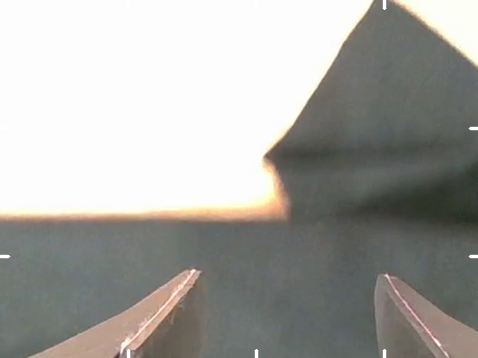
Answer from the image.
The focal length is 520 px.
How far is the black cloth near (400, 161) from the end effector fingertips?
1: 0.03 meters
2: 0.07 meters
2
